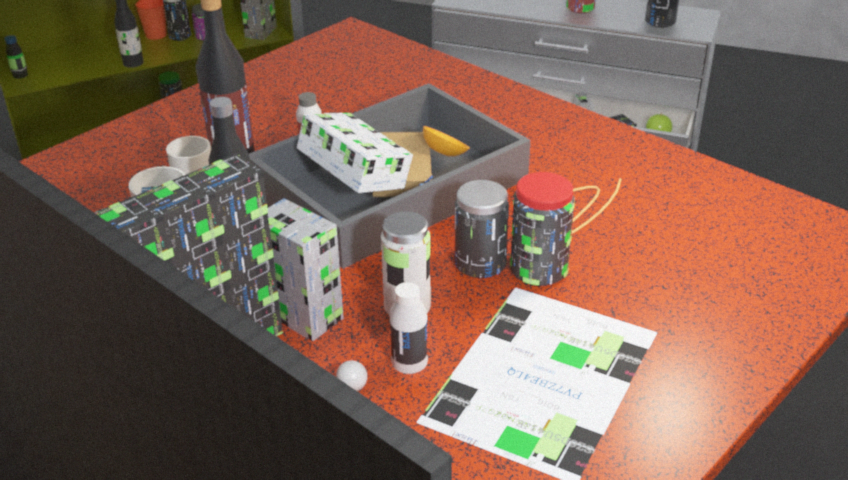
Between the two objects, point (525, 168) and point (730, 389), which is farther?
point (525, 168)

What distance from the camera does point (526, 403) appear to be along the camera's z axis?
1.277 m

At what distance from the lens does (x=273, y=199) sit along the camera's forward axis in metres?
1.603

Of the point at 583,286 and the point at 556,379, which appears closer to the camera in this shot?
the point at 556,379

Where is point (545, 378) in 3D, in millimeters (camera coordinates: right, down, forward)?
(157, 179, 1313)

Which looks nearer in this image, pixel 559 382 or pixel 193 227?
pixel 193 227

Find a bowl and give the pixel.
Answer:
(443,143)

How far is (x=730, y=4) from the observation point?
365.9 centimetres

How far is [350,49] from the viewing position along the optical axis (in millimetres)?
2099

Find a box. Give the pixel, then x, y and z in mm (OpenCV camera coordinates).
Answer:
[305,269], at (-152, 38, 1302)

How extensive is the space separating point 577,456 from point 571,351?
0.184 metres

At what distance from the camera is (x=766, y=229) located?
5.159ft

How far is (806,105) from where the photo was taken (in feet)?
11.076

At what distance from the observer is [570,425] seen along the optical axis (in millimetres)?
1247

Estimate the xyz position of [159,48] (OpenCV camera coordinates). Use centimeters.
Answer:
(-81.0, -58.7, 311.2)

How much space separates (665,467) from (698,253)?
0.434 meters

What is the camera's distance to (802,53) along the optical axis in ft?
12.043

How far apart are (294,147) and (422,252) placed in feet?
1.383

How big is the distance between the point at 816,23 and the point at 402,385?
9.363ft
